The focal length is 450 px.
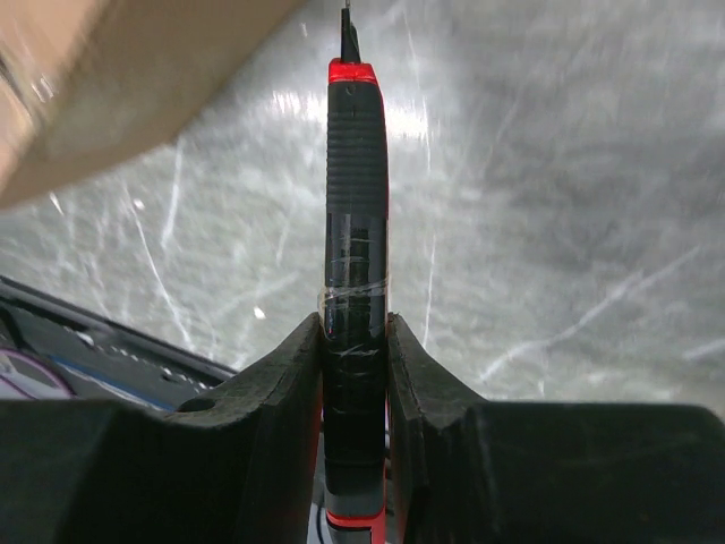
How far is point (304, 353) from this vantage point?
10.7 cm

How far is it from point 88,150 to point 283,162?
8.8 centimetres

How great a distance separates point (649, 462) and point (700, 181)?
0.173 meters

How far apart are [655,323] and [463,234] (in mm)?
96

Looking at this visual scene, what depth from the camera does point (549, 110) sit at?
17.1cm

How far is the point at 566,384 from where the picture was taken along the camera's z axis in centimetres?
23.9

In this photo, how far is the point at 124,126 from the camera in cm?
17.5

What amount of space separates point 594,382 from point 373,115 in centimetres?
19.0

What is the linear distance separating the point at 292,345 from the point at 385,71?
129 millimetres

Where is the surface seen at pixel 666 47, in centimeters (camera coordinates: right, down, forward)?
(9.9, -7.5, 14.8)

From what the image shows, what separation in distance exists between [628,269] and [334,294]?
14.3 centimetres

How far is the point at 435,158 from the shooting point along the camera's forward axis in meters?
0.199

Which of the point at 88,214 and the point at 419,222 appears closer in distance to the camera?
the point at 419,222

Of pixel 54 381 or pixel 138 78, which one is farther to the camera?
pixel 54 381

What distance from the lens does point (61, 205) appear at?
32.7 cm

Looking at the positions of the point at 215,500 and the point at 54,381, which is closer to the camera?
the point at 215,500

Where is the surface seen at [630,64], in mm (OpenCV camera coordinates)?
(91, -72, 154)

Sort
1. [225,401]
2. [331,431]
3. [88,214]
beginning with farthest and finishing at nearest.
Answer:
[88,214], [331,431], [225,401]

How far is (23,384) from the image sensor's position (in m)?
0.561

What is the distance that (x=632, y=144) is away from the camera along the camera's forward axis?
6.55 inches

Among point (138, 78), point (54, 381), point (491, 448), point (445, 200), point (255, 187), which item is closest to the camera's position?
point (491, 448)

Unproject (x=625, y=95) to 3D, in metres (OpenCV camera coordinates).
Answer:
(0.092, -0.063, 0.159)

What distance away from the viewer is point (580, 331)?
21.8 cm
